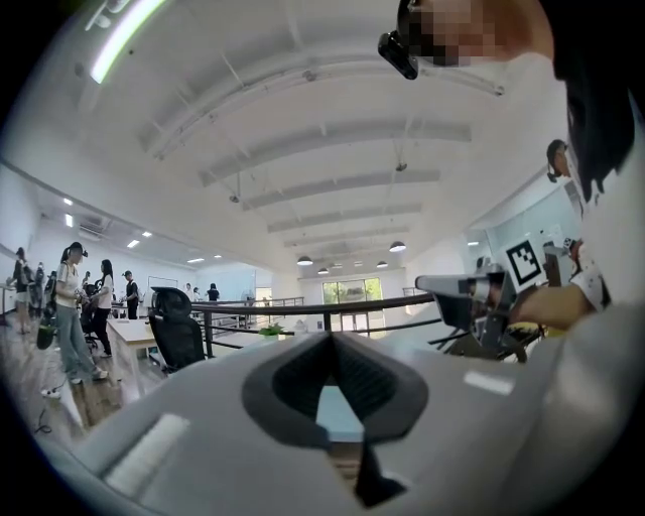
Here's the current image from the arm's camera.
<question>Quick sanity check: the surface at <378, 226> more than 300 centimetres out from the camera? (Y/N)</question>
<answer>Y</answer>
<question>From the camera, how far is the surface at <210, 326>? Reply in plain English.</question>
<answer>The surface at <210, 326> is at a depth of 143 centimetres.</answer>
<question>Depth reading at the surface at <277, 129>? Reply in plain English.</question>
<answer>Seen from the camera, the surface at <277, 129> lies at a depth of 212 centimetres.</answer>
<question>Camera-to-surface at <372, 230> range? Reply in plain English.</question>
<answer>Relative to the camera, the surface at <372, 230> sits at a depth of 590 centimetres.</answer>
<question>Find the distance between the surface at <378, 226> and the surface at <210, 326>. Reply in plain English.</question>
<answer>The surface at <210, 326> lies at a distance from the surface at <378, 226> of about 577 centimetres.</answer>
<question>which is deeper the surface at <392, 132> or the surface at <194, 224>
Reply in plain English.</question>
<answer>As for the surface at <392, 132> and the surface at <194, 224>, the farther away is the surface at <194, 224>.</answer>
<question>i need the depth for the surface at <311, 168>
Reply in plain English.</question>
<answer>The camera depth at the surface at <311, 168> is 324 centimetres.</answer>
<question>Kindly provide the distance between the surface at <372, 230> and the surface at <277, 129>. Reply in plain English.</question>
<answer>Measured point to point, the surface at <372, 230> and the surface at <277, 129> are 479 centimetres apart.</answer>
